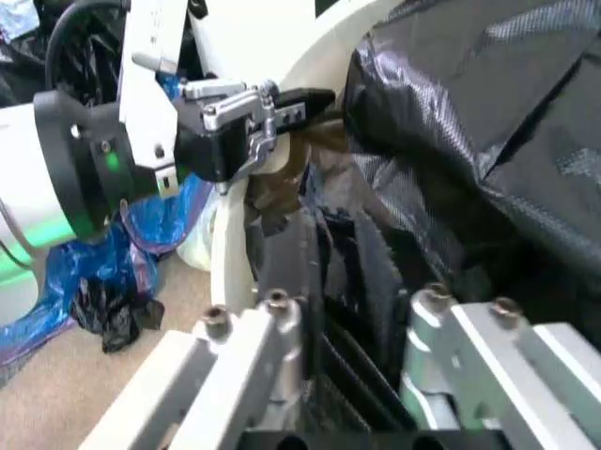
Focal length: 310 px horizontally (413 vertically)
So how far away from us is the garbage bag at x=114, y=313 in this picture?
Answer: About 57.5 centimetres
